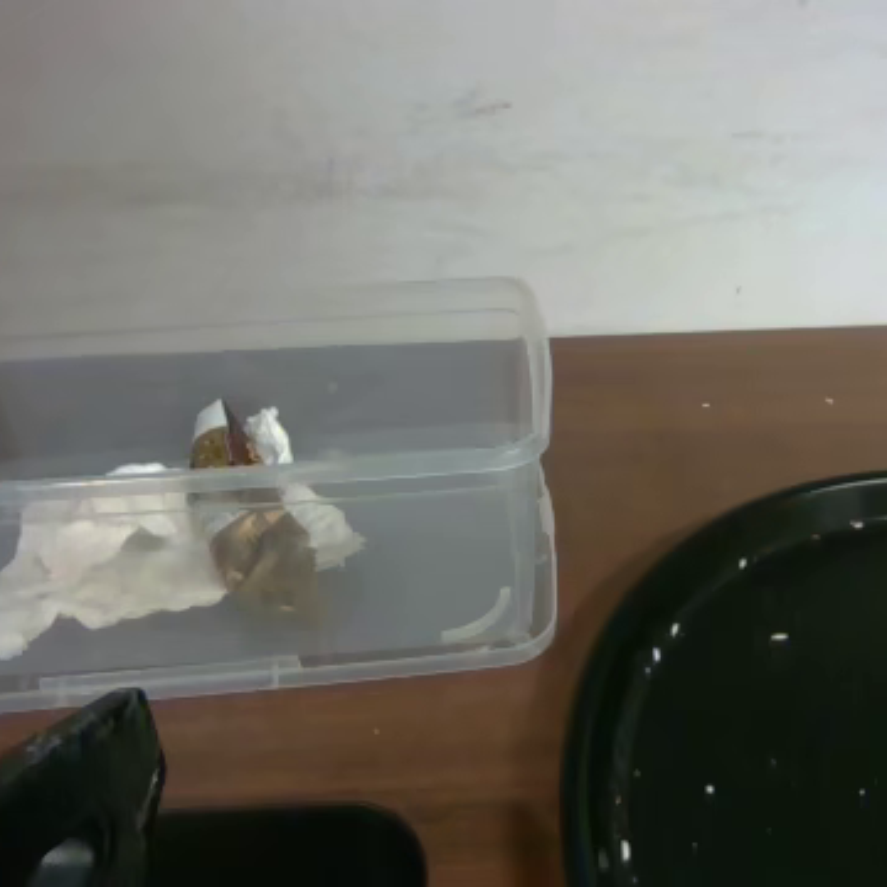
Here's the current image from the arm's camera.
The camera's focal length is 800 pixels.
The separation between the fingertips and the gold wrapper measures 10.2 inches.
Depth-wise, along the approach, the black tray at (880,587) lies in front of the fingers by 8.8 inches.
